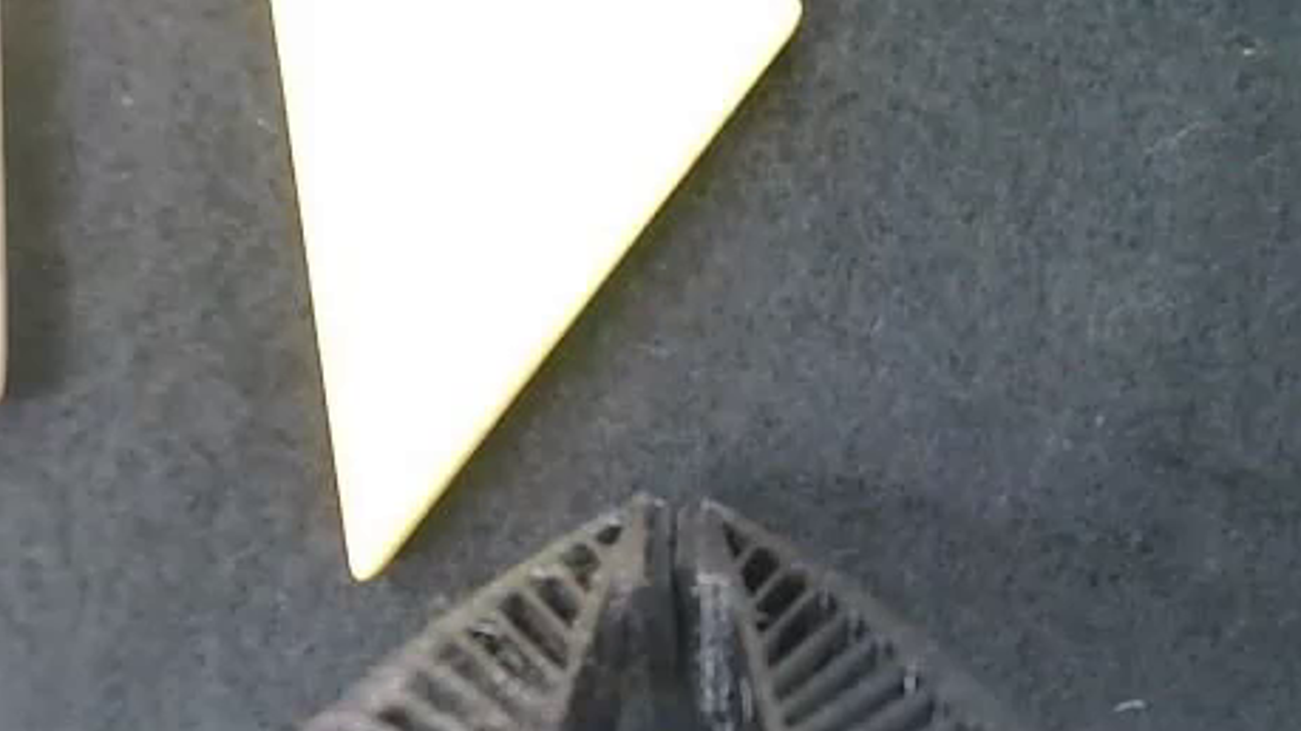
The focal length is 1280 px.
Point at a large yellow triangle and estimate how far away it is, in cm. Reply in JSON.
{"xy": [474, 72], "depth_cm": 14.7}
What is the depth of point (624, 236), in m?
0.148
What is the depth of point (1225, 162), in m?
0.152
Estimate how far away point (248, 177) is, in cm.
15.2
